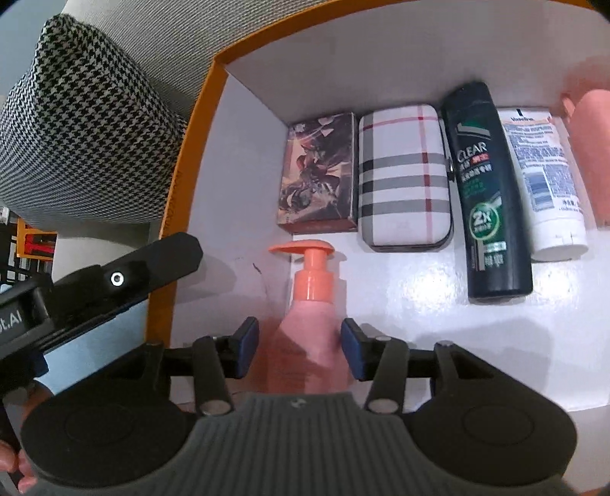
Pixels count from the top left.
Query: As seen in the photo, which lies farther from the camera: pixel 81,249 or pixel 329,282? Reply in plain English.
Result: Between pixel 81,249 and pixel 329,282, the more distant from the lens is pixel 81,249.
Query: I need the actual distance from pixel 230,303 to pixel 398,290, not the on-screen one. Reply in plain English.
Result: The distance of pixel 230,303 from pixel 398,290 is about 10.2 centimeters.
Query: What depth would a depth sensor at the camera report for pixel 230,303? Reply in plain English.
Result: The z-distance from the camera to pixel 230,303 is 16.2 centimeters.
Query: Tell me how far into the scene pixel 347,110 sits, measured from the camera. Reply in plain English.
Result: Pixel 347,110 has a depth from the camera of 18.4 centimeters.
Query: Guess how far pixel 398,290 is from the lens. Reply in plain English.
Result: Looking through the camera, pixel 398,290 is about 17.0 centimeters away.
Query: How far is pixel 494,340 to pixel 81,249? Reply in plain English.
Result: Pixel 494,340 and pixel 81,249 sit about 47.5 centimeters from each other.
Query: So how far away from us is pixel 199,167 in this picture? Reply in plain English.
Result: The depth at pixel 199,167 is 14.5 centimeters.
